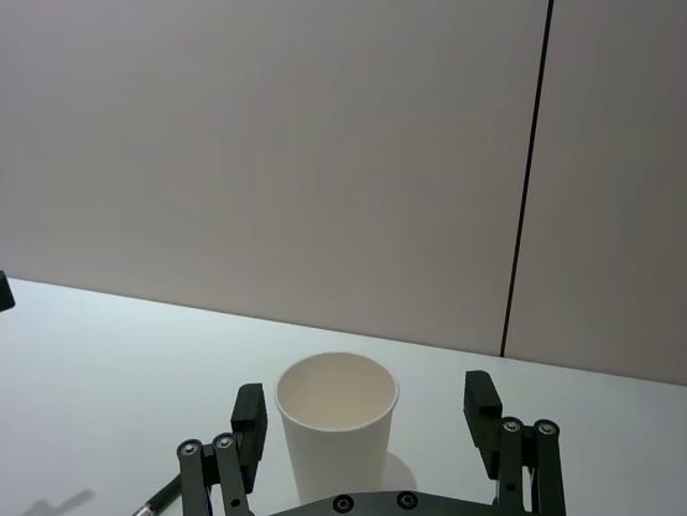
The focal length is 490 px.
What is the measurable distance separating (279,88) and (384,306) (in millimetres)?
277

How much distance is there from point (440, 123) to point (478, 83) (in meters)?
0.051

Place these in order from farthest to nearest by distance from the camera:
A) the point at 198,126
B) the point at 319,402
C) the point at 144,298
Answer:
1. the point at 144,298
2. the point at 198,126
3. the point at 319,402

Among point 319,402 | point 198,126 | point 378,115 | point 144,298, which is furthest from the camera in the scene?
point 144,298

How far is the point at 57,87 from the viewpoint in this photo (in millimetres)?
602

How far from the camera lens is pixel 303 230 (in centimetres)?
58.2

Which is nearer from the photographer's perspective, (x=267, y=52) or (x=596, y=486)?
(x=596, y=486)

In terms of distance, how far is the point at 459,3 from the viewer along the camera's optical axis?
0.424 m

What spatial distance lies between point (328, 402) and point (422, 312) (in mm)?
217

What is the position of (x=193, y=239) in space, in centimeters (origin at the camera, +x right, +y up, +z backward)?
(-19.5, 2.4, -64.1)

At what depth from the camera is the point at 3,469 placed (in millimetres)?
459

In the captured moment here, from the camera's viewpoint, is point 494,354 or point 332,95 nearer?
point 332,95

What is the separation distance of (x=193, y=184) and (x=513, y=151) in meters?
0.375

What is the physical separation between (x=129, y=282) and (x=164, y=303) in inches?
2.48

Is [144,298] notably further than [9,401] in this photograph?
Yes

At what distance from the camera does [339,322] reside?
24.50 inches

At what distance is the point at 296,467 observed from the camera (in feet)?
1.194

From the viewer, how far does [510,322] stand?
0.547m

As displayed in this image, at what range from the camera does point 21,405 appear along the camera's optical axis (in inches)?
20.83

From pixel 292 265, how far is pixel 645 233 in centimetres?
38.5

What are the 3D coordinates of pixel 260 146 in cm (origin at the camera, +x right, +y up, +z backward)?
(-9.4, 12.6, -55.1)

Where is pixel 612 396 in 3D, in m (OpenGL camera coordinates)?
(0.281, -0.145, -0.503)

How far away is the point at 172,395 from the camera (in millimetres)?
534
